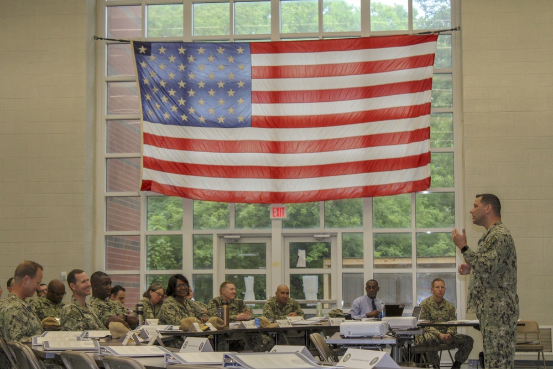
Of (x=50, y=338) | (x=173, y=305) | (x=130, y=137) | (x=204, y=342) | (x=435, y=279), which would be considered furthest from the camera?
(x=130, y=137)

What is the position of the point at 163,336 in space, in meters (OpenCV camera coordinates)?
(-0.90, 1.22, 5.57)

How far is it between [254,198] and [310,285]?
5.17ft

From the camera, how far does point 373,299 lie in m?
9.41

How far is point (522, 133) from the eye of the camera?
33.4 ft

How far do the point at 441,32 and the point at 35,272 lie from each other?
787 cm

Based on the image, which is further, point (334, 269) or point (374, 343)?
point (334, 269)

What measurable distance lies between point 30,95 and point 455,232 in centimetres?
814

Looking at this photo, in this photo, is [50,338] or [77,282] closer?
[50,338]

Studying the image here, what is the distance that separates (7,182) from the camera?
35.2 ft

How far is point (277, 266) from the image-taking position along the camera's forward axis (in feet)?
34.8

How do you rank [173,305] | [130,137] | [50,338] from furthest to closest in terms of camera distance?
[130,137] → [173,305] → [50,338]

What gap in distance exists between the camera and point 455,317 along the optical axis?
31.1 feet

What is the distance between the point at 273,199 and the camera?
10578 millimetres

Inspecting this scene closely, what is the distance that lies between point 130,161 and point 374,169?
3.87 m

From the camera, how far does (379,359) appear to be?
2.51 meters

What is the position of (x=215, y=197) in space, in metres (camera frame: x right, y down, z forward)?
(-0.93, 0.20, 10.61)

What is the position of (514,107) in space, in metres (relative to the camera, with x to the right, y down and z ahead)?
(3.51, -1.14, 10.23)

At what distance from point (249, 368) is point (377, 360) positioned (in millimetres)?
534

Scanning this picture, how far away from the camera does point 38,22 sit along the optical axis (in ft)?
36.2

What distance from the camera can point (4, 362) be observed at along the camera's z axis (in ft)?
14.9

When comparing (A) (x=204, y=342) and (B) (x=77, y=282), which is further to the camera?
(B) (x=77, y=282)

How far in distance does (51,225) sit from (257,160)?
3313mm
